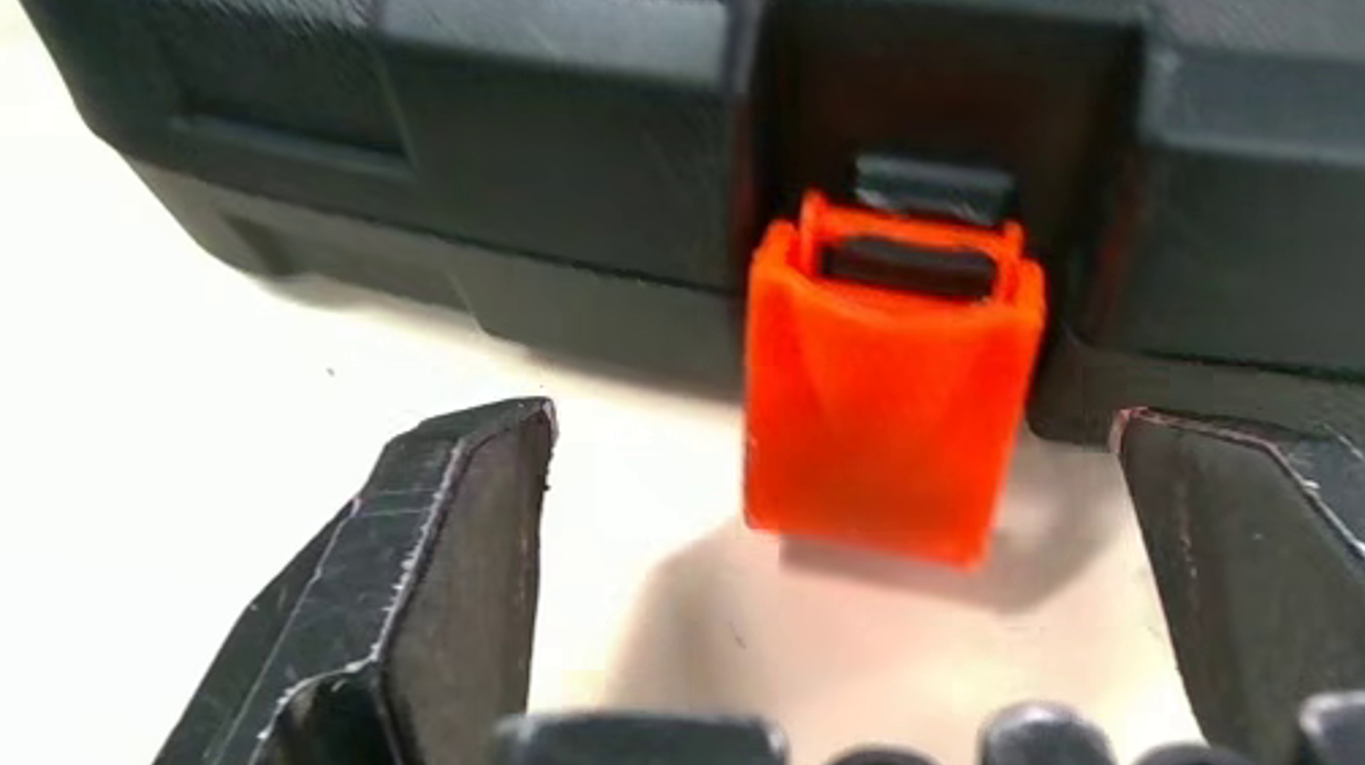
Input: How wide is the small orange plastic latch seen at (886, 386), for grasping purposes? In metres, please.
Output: 0.027 m
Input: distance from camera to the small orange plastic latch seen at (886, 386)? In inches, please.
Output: 3.9 in
